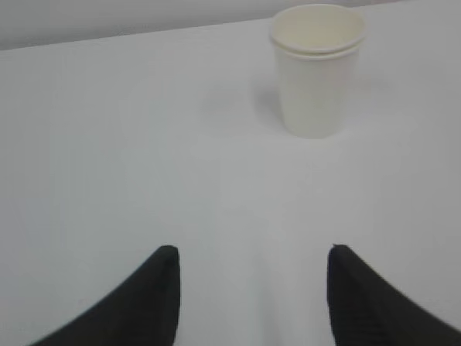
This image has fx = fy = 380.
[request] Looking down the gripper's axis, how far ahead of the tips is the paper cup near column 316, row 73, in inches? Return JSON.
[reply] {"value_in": 7}
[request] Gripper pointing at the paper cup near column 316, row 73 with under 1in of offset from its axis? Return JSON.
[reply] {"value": false}
